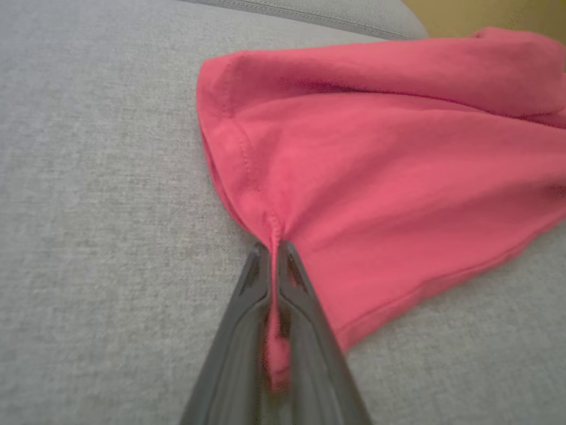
[request] Identify whichever of the surface at (161, 53) and the surface at (322, 64) lies farther from the camera.
[reply] The surface at (161, 53).
[request] Could you check which is nearer to the camera, the surface at (424, 99) or the surface at (102, 147)?
[reply] The surface at (102, 147).
[request] Give me the range from the camera to the surface at (36, 139). Report lengths in centimetres.
[reply] 10.2 centimetres.
